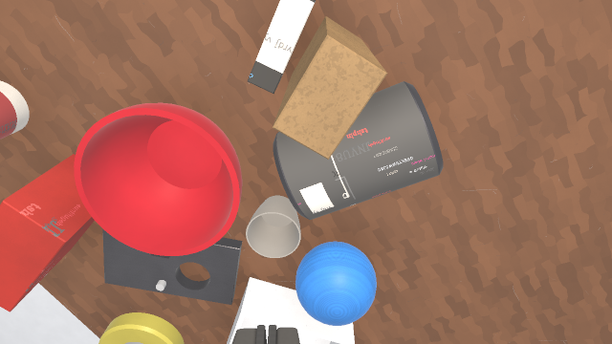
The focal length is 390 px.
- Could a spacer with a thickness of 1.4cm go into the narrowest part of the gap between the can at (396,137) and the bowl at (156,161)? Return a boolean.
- True
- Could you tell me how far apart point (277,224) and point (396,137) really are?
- 15.9cm.
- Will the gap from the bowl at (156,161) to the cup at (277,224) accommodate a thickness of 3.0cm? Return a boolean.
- False
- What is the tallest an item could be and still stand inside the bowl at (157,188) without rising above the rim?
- 6.3cm.
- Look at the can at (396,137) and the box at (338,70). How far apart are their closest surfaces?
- 0.5cm.
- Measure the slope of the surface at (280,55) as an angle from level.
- 0 deg.
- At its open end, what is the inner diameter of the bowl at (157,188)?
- 11.2cm.
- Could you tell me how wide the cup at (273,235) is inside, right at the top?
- 4.4cm.
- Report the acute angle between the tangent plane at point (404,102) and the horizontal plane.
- 55 deg.
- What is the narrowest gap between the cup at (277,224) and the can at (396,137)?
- 1.3cm.
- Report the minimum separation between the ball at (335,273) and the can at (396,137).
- 3.9cm.
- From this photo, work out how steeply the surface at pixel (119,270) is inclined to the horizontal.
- 0 deg.
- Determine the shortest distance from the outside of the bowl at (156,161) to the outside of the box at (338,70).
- 5.8cm.
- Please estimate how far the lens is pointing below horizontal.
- 65 deg.
